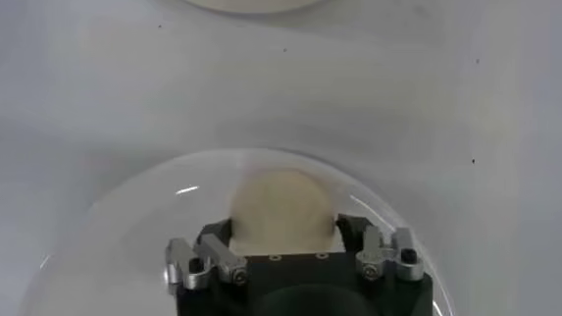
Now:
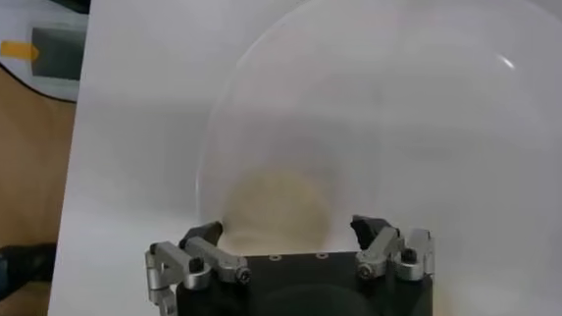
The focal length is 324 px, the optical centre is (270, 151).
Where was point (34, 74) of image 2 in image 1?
out of view
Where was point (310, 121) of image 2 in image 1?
[149, 279]
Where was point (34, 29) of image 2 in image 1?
out of view
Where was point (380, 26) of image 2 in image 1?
[226, 186]
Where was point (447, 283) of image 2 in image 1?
out of view
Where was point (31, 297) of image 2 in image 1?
out of view
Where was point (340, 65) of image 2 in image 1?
[185, 222]
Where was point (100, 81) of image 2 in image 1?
out of view
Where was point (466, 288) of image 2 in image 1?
out of view
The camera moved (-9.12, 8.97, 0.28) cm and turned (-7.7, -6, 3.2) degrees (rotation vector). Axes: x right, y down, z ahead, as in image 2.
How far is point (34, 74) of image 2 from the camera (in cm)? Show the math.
In image 1: out of view, so can't triangulate
Depth by eye ≈ 79.1 cm
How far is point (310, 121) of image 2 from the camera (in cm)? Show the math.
In image 1: (149, 279)
Lens distortion: small
Corrected for the turn = (149, 279) rotated by (7.7, 6, -3.2) degrees = (196, 233)
Disparity in x = 196 - 310 = -114 px
Pixels from centre = 196 - 270 = -74 px
Depth = (focal length × move right - pixels from centre × move ahead) / disparity = (324 × (-9.12) - (-74) × 0.28) / (-114) = (-2954.88 - (-20.72)) / (-114) = -2934.16 / (-114) = 25.7 cm
